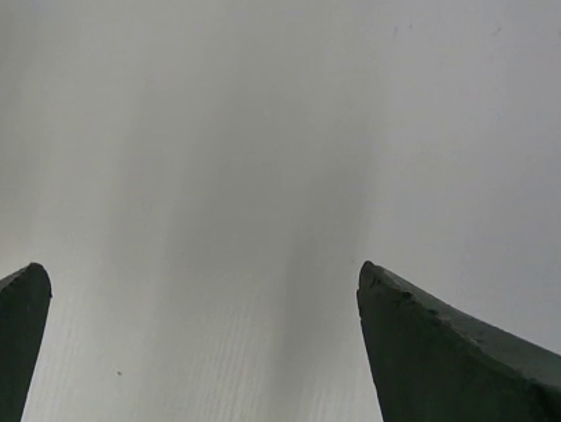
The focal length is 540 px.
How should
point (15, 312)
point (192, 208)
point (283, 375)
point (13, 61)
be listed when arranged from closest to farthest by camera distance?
point (15, 312)
point (283, 375)
point (192, 208)
point (13, 61)

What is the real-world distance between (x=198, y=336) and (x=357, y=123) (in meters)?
0.162

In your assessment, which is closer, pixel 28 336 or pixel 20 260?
pixel 28 336

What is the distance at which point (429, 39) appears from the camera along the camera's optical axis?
34.3 centimetres

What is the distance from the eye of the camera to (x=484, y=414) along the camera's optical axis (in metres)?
0.086

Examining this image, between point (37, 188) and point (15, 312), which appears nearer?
point (15, 312)

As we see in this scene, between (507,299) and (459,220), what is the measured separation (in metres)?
0.049

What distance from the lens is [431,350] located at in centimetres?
10.5

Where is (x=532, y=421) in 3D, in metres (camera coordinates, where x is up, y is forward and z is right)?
(-0.027, 0.074, 0.032)

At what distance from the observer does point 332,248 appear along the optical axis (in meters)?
0.326

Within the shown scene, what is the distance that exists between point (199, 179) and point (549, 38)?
0.736 ft

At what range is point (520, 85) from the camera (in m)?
0.331

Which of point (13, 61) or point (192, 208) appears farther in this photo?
point (13, 61)

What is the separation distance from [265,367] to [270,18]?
0.731 feet

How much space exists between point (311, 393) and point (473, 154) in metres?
0.166

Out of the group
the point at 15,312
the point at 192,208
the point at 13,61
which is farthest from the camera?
the point at 13,61

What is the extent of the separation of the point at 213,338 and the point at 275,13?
0.703ft

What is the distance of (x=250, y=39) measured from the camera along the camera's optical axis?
358 millimetres

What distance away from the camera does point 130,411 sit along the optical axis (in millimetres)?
321

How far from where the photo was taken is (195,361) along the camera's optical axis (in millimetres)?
323

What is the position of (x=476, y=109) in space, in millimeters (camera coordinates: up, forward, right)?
(59, 331, 114)

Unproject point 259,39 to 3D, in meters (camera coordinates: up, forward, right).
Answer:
(0.114, 0.358, -0.015)

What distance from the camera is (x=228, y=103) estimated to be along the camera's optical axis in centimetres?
35.2
